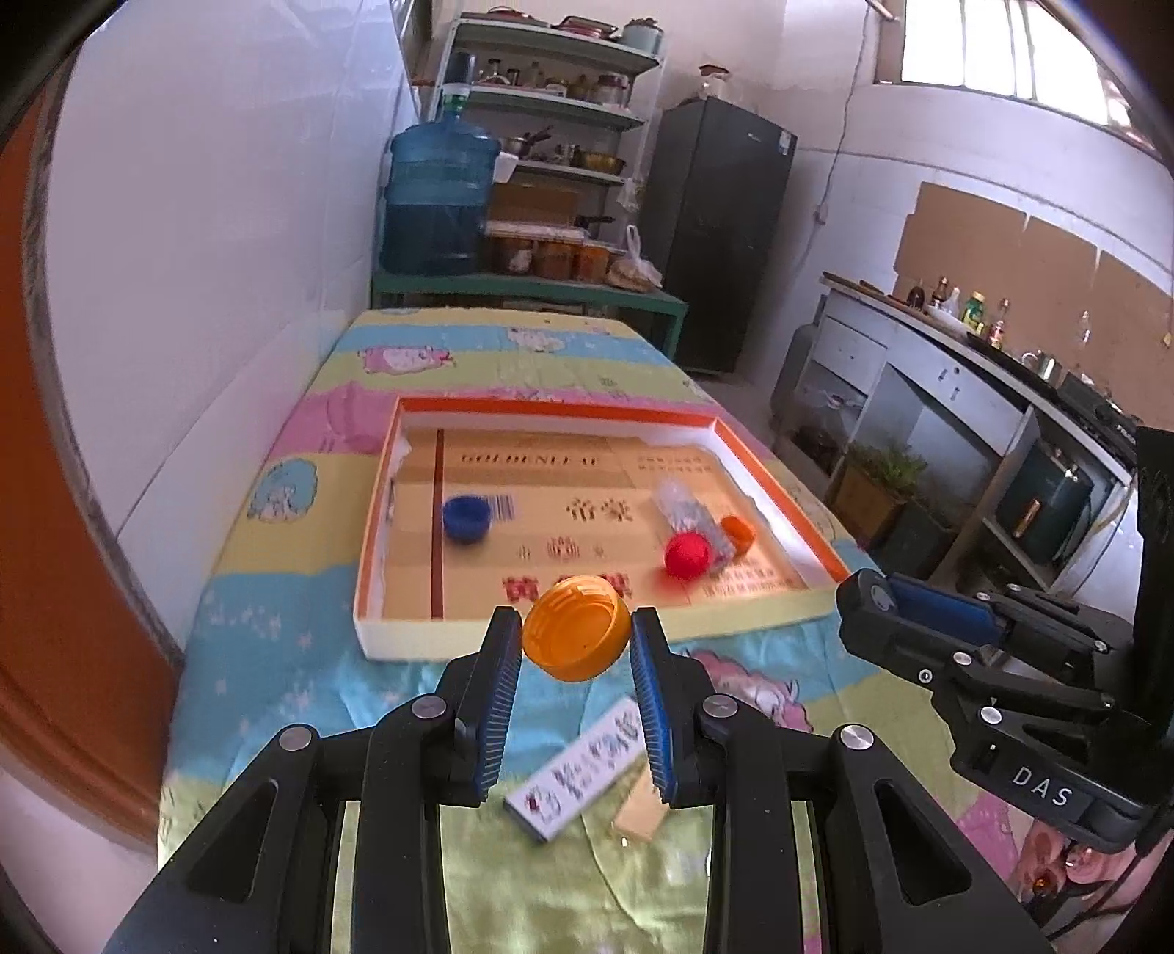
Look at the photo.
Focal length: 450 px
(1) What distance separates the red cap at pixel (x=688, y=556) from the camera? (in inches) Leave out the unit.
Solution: 11
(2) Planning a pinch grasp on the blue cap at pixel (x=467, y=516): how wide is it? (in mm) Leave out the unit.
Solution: 30
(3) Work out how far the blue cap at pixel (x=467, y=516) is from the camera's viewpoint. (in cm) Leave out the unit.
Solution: 27
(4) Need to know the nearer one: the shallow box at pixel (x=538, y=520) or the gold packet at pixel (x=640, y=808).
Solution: gold packet
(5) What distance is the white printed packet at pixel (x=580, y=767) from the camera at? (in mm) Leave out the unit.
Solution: 167
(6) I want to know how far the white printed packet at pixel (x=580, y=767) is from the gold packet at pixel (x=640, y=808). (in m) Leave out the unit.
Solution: 0.03
